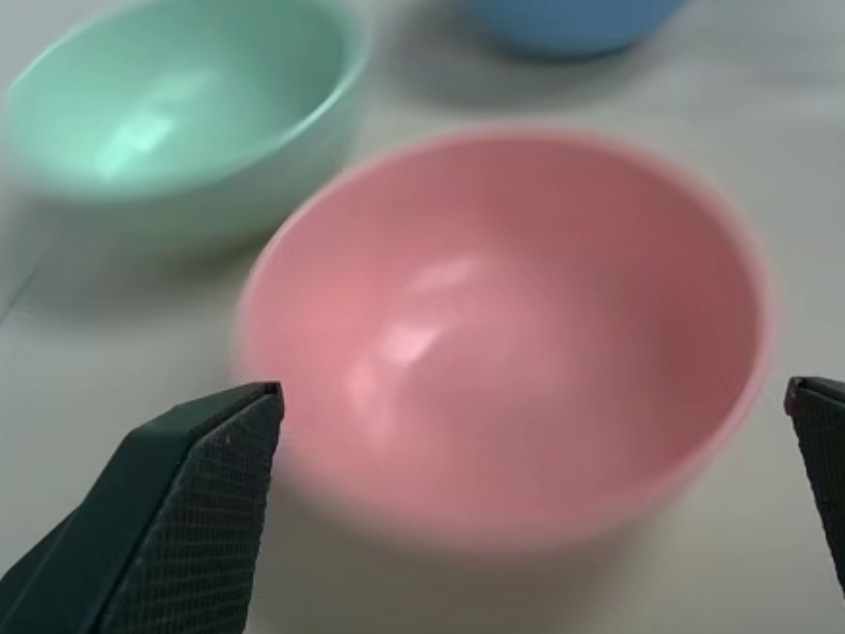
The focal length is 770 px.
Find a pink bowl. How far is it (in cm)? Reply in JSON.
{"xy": [511, 325], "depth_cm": 24.6}
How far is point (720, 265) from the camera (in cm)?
20.7
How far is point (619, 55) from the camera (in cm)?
33.8
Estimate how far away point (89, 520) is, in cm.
6.5
